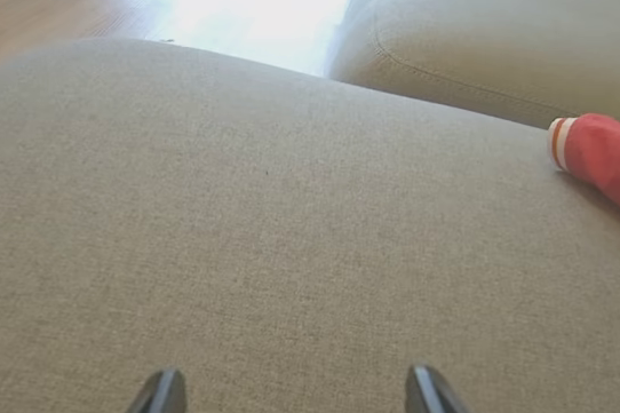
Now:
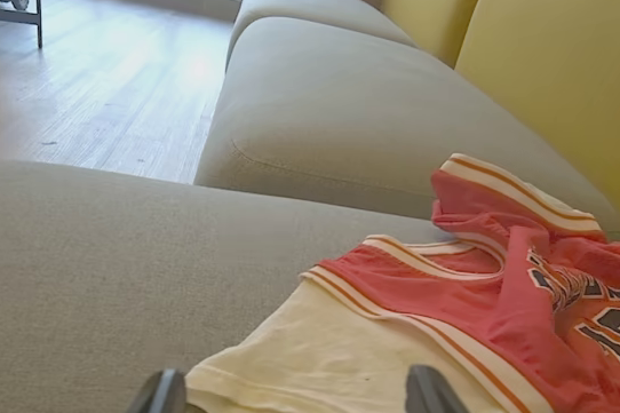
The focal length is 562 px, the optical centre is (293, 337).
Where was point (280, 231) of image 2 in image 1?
[451, 140]
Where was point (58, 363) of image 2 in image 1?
[225, 260]
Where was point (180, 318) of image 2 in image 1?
[352, 225]
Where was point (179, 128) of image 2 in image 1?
[298, 33]
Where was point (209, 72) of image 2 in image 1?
out of view
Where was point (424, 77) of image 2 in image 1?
out of view
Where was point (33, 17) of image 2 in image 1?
out of view
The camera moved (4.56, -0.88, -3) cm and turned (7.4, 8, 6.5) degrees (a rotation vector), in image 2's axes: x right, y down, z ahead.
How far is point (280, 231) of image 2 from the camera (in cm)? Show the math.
Same point in image 1: (451, 140)
Lens distortion: small
Corrected for the turn = (451, 140) rotated by (-7.4, -8, -6.5) degrees = (347, 211)
Parallax in x = 347 − 280 = 67 px
Pixels from centre = 347 − 293 = 54 px
Depth = (focal length × move right − pixels from centre × move ahead) / parallax = (562 × 4.56 − 54 × (-3)) / 67 = (2562.72 − (-162)) / 67 = 2724.72 / 67 = 40.7 cm
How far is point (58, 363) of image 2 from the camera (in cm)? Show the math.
Same point in image 1: (225, 260)
Lens distortion: small
Corrected for the turn = (225, 260) rotated by (-7.4, -8, -6.5) degrees = (140, 345)
Parallax in x = 140 − 58 = 82 px
Pixels from centre = 140 − 293 = -153 px
Depth = (focal length × move right − pixels from centre × move ahead) / parallax = (562 × 4.56 − (-153) × (-3)) / 82 = (2562.72 − 459) / 82 = 2103.72 / 82 = 25.7 cm
